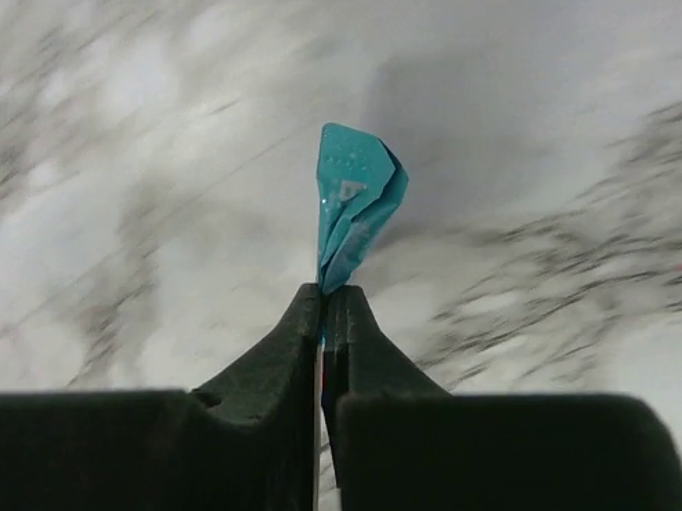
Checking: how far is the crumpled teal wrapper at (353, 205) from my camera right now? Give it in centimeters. 12.4 cm
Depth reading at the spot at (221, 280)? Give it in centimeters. 17.8 cm
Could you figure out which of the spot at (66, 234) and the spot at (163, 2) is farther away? The spot at (66, 234)
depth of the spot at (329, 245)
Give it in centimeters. 12.8 cm
